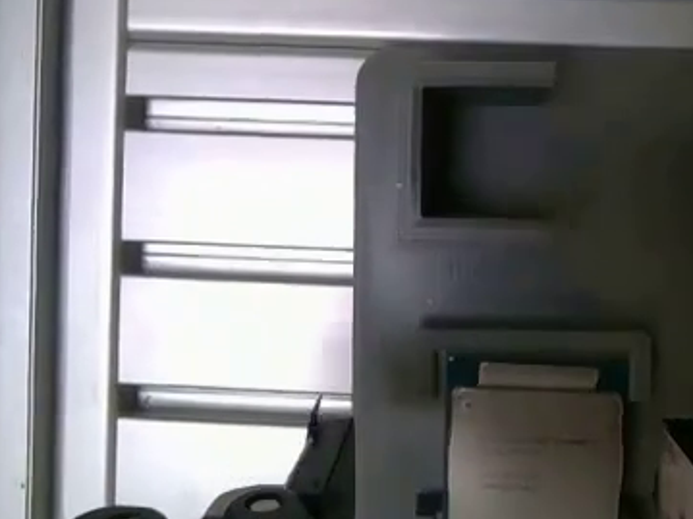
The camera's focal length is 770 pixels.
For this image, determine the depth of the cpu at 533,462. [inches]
Maybe 7.3 inches.
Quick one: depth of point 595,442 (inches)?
7.2 inches from the camera.
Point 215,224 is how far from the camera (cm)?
21.4 centimetres or so.
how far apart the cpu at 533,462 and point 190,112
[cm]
Approximately 12.9 centimetres.
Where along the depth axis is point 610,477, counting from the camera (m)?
Its depth is about 0.183 metres.
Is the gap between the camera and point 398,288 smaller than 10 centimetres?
nope
